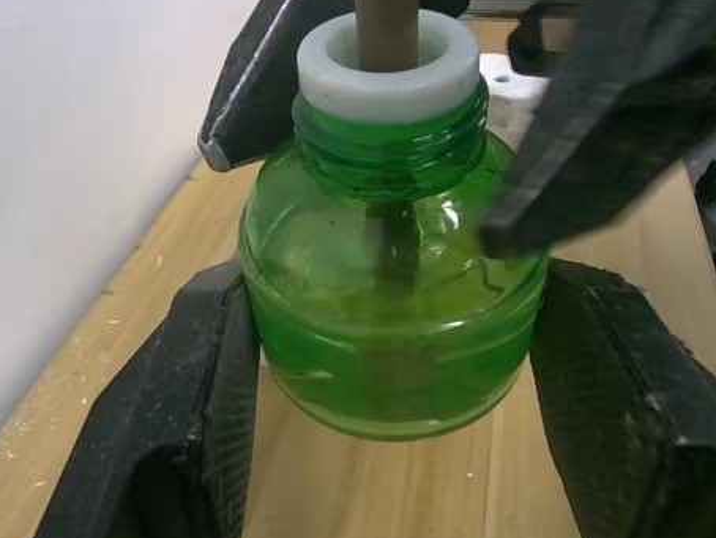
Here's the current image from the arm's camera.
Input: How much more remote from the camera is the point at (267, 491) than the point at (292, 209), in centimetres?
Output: approx. 15.3 cm
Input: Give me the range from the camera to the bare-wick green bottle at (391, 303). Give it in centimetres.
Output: approx. 7.5 cm
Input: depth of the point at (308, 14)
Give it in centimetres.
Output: approx. 9.0 cm
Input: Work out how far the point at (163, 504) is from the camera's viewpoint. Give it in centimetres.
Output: approx. 6.1 cm
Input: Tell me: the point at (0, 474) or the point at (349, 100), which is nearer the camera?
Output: the point at (349, 100)
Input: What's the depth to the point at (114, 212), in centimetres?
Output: approx. 32.5 cm
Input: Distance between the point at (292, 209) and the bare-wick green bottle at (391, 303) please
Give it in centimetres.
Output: approx. 1.7 cm
